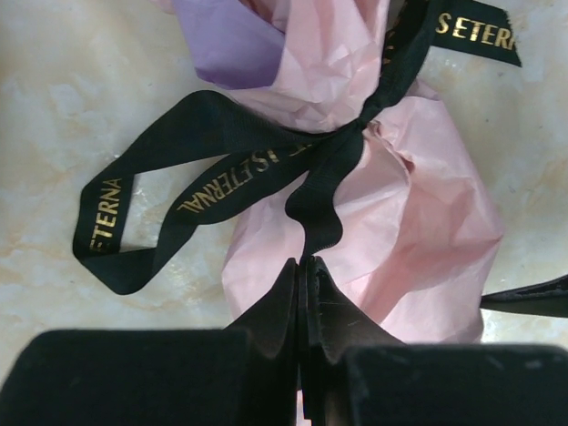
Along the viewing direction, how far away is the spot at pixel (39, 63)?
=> About 197 mm from the camera.
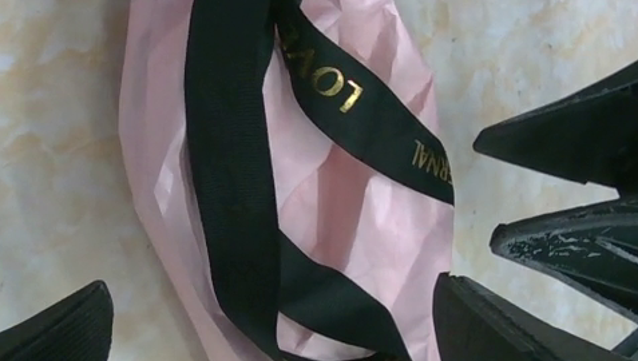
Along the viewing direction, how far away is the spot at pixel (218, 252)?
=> About 176 mm from the camera.
